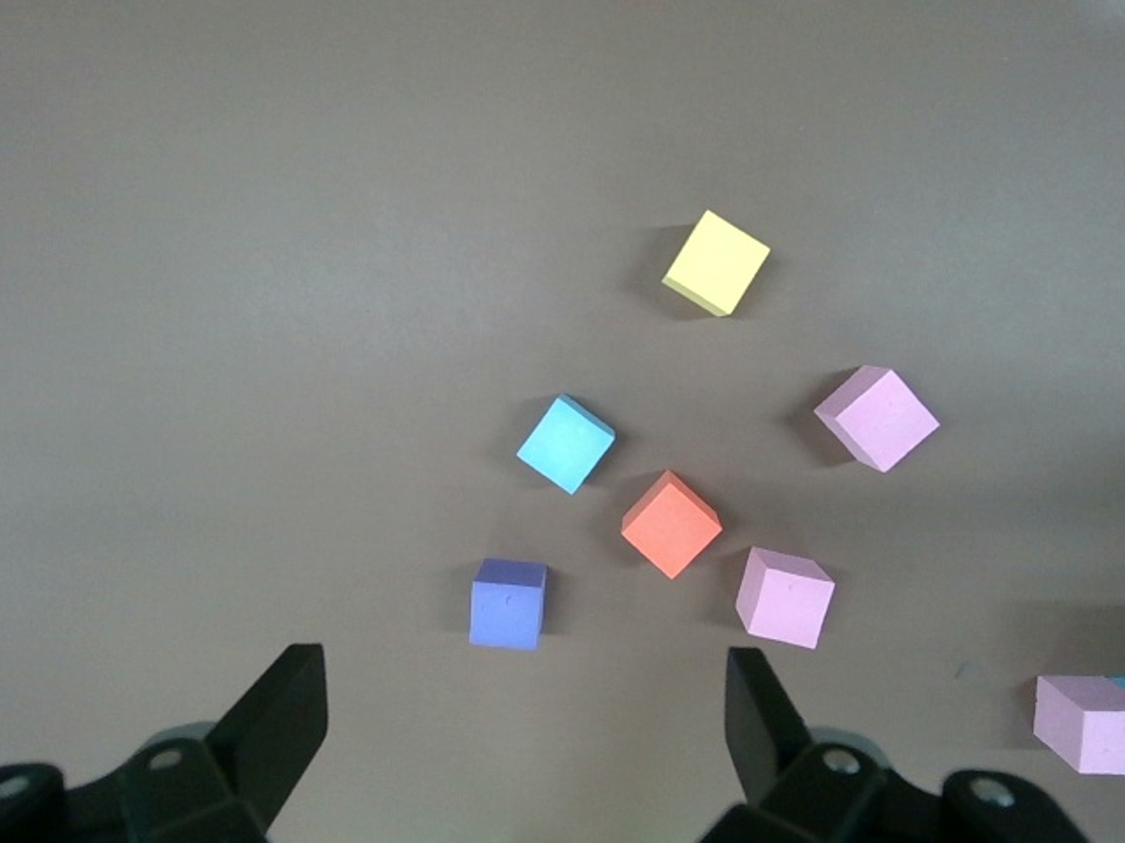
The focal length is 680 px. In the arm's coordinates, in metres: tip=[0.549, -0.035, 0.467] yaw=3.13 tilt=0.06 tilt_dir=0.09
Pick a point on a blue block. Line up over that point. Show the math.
Blue block: pixel (568, 439)
Spot straight below the gripper: (584, 456)
Error right in the image ~ -0.014 m
Error up in the image ~ 0.015 m
Image right, in the arm's axes = (cos(yaw), sin(yaw)) = (cos(3.13), sin(3.13)) = (-1.000, 0.012)
Image up, in the arm's axes = (-sin(yaw), cos(yaw)) = (-0.012, -1.000)
Move = error right * image right + error up * image up = -0.014 * (-1.000, 0.012) + 0.015 * (-0.012, -1.000) = (0.014, -0.015) m
Target = tip + move = (0.549, -0.035) + (0.014, -0.015) = (0.563, -0.050) m
Distance to move = sqrt(0.014**2 + (-0.015)**2) = 0.021 m
Already lined up (within 0.02 m)? 0.021 >= 0.02, so no
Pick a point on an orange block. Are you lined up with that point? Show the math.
Orange block: pixel (670, 525)
Spot straight below the gripper: (584, 456)
Error right in the image ~ 0.072 m
Error up in the image ~ -0.060 m
Image right, in the arm's axes = (cos(yaw), sin(yaw)) = (cos(3.13), sin(3.13)) = (-1.000, 0.012)
Image up, in the arm's axes = (-sin(yaw), cos(yaw)) = (-0.012, -1.000)
Move = error right * image right + error up * image up = 0.072 * (-1.000, 0.012) + (-0.060) * (-0.012, -1.000) = (-0.071, 0.061) m
Target = tip + move = (0.549, -0.035) + (-0.071, 0.061) = (0.478, 0.026) m
Distance to move = sqrt((-0.071)**2 + 0.061**2) = 0.094 m
Lined up (within 0.02 m)? 0.094 >= 0.02, so no
